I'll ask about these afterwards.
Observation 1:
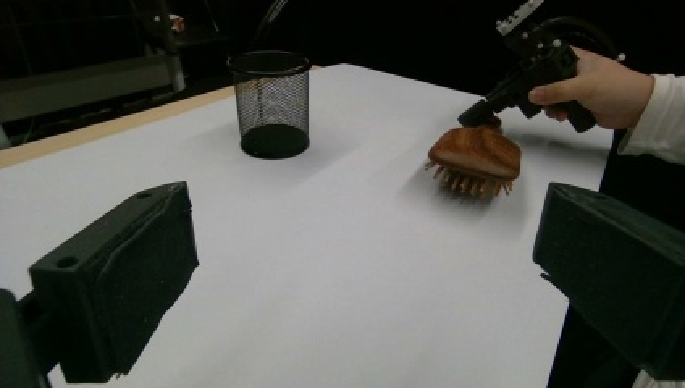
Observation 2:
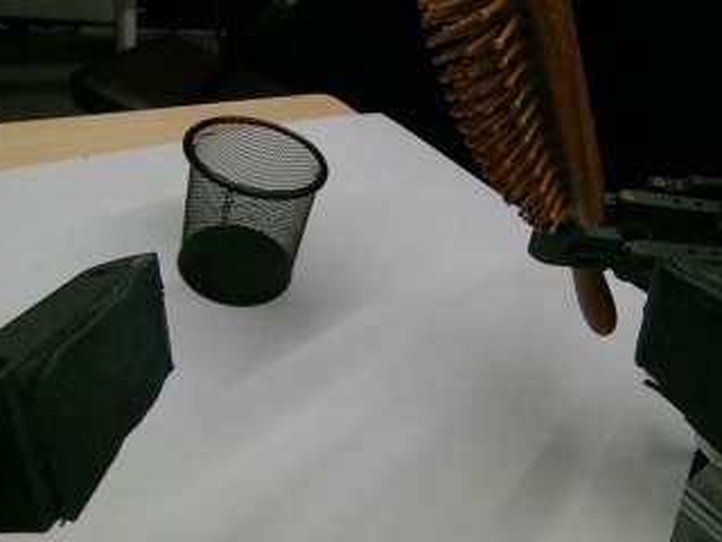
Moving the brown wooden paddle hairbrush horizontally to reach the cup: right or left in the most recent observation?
left
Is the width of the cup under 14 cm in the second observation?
yes
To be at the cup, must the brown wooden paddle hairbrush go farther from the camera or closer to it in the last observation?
farther
